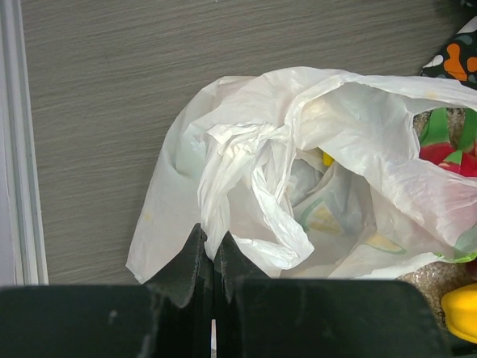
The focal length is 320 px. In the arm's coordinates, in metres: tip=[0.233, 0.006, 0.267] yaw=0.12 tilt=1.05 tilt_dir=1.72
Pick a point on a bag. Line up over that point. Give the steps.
Bag: pixel (368, 214)
Spot straight below the gripper: (211, 231)
Offset right in the picture ≈ 0.161 m
Offset up in the picture ≈ 0.028 m
Picture right, in the arm's axes = (cos(yaw), sin(yaw)) = (cos(0.12), sin(0.12)) = (0.993, 0.120)
Picture up, in the arm's axes = (-sin(yaw), cos(yaw)) = (-0.120, 0.993)
Move = offset right × picture right + offset up × picture up = 0.161 × (0.993, 0.120) + 0.028 × (-0.120, 0.993) = (0.157, 0.047) m
New position = tip + move = (0.233, 0.006) + (0.157, 0.047) = (0.390, 0.053) m
Distance to move = √(0.157² + 0.047²) = 0.164 m
Lined up to begin with (within 0.02 m)? 0.164 ≥ 0.02, so no
